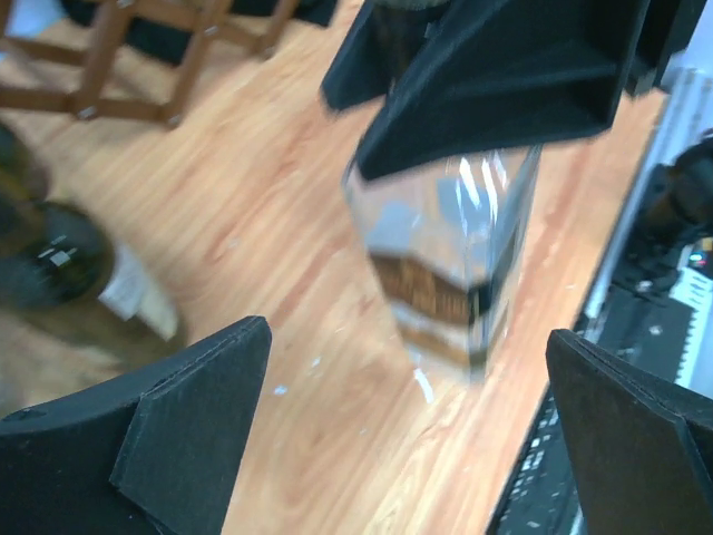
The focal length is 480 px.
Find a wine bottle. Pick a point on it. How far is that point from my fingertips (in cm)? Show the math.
Where the fingertips would meet: at (406, 332), depth ≈ 14.9 cm
Wine bottle: at (47, 266), depth ≈ 26.0 cm
Ahead = object depth - fingertip depth = 26.0 - 14.9 = 11.1 cm
Right of the fingertips ≈ -19.7 cm
Down from the fingertips ≈ -2.2 cm
Total distance = √(ahead² + right² + down²) = √(11.1² + (-19.7)² + (-2.2)²) = 22.7 cm
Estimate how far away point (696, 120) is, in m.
0.683
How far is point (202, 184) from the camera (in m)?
0.518
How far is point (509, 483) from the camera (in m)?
0.448
